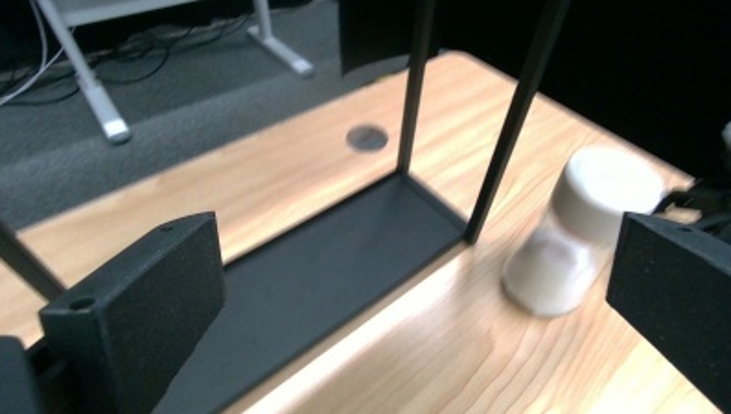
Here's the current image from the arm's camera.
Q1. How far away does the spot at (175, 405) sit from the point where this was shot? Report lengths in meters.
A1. 0.265 meters.

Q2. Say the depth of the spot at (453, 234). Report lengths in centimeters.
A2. 36.7 centimeters.

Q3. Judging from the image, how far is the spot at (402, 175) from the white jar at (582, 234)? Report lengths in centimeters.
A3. 20.1 centimeters.

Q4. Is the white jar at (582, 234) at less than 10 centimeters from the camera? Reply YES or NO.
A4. NO.

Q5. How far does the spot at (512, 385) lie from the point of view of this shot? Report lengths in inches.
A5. 11.3 inches.

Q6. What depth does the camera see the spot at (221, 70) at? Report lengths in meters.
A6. 1.633 meters.

